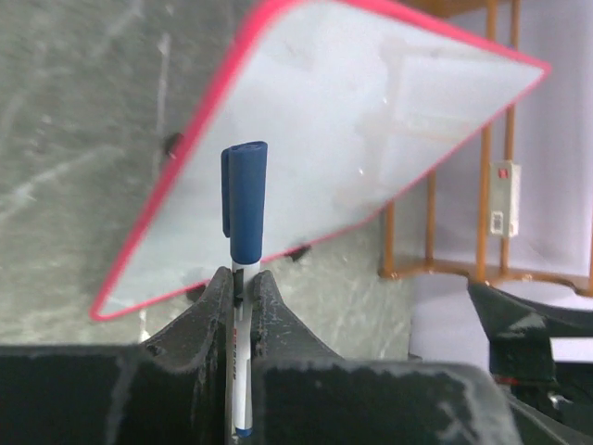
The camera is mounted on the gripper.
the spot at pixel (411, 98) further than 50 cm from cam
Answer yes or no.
No.
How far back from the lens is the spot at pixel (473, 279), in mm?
About 647 mm.
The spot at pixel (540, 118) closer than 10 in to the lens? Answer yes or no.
No.
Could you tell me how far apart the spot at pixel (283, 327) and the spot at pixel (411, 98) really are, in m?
I'd say 0.228 m.
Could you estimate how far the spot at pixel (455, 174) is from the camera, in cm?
Depth: 81.3 cm.
